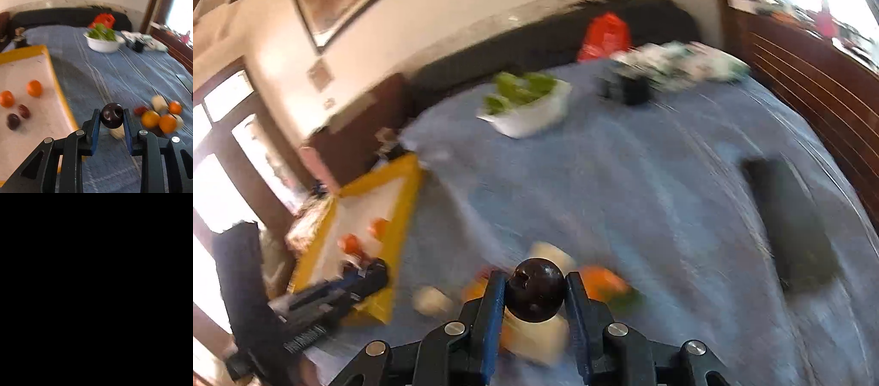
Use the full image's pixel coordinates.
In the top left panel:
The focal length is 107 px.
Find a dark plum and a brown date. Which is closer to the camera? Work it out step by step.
Dark plum: at (110, 118), depth ≈ 10.9 cm
Brown date: at (24, 110), depth ≈ 13.0 cm
Compare the depths: 10.9 < 13.0
Answer: dark plum
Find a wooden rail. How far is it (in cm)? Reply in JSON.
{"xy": [190, 64], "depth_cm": 85.2}
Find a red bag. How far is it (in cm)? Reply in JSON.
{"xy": [105, 18], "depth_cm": 96.2}
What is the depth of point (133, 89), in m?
0.265
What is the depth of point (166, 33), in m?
1.074
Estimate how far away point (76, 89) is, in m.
0.220
